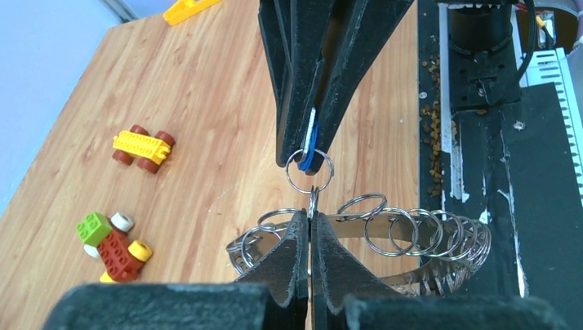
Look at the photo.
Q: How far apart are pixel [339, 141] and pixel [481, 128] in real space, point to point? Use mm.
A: 158 millimetres
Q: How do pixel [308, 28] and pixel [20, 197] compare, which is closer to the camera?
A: Pixel [308, 28]
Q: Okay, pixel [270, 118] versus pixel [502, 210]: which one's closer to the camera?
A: Pixel [502, 210]
